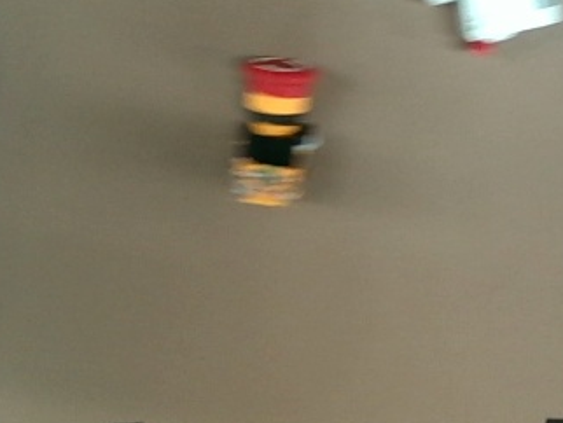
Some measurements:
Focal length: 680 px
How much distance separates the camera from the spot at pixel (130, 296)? 0.441 metres
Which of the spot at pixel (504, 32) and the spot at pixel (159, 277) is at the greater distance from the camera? the spot at pixel (159, 277)
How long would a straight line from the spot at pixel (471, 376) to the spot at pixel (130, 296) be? 0.221 metres
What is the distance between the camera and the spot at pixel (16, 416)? 0.482 metres
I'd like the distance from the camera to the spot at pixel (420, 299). 0.415 metres
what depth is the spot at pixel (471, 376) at 0.428 metres
